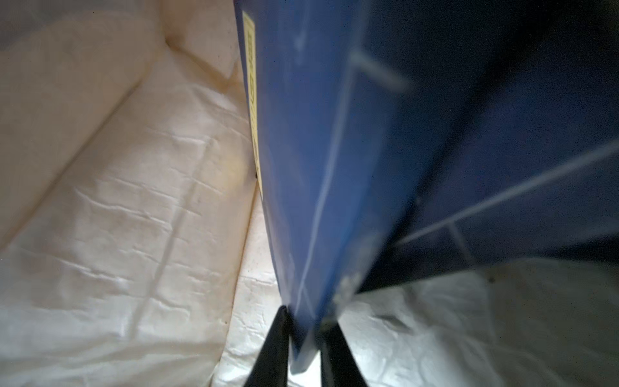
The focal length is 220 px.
How far is pixel (171, 106) from me, looking through this camera? A rough figure will do.
Answer:
about 15 cm
Depth order question: does pixel (245, 284) come after pixel (523, 284) going away from the camera?
Answer:
yes
Verify: pixel (264, 350) has smaller depth from the camera than pixel (125, 123).
Answer:
yes
What distance separates pixel (358, 362) from the camera? A rough figure will do.
Answer:
about 14 cm
Where along the depth axis is pixel (185, 215), counting from the camera? A rough figure will do.
Answer:
about 14 cm
